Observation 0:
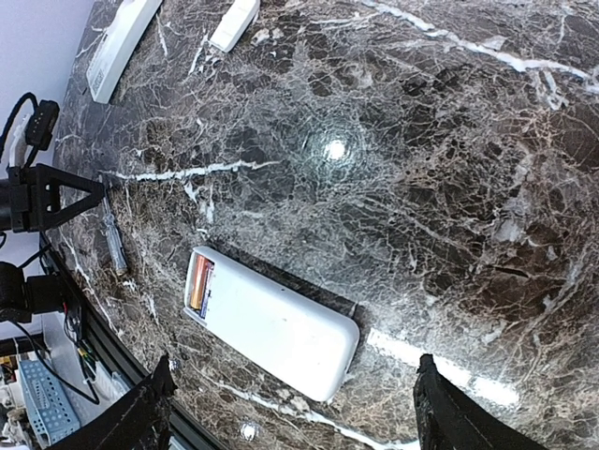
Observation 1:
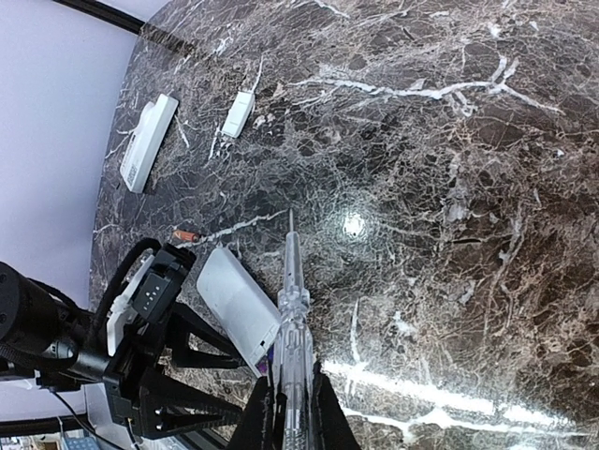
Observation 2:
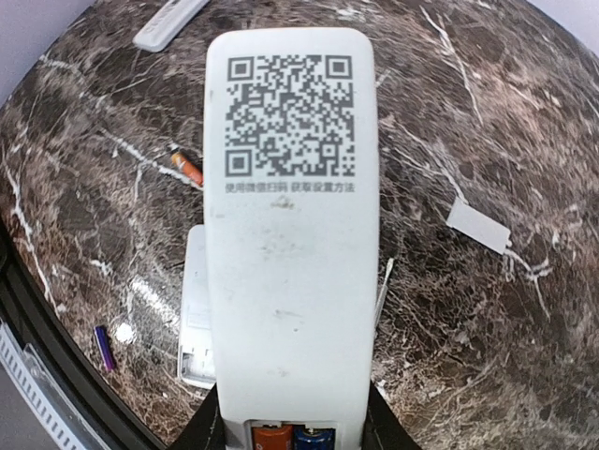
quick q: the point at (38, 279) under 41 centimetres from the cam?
Yes.

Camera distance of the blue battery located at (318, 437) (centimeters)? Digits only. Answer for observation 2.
6.7

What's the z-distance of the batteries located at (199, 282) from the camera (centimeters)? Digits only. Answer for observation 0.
22.0

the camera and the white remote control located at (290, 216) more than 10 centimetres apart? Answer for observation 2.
No.

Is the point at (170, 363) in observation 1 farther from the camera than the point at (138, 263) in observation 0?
Yes.

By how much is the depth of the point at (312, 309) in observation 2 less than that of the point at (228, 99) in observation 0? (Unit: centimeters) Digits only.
15.9

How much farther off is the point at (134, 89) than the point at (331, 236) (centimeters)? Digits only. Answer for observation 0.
12.4

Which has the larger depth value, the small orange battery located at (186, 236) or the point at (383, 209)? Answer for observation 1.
small orange battery located at (186, 236)

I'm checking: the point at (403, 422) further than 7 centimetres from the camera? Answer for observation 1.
Yes.

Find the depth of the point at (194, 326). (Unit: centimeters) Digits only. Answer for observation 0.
24.7

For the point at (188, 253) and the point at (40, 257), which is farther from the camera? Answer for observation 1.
point at (40, 257)

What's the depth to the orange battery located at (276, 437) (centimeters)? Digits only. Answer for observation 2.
6.6

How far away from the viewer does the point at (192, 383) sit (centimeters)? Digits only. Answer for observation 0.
25.4

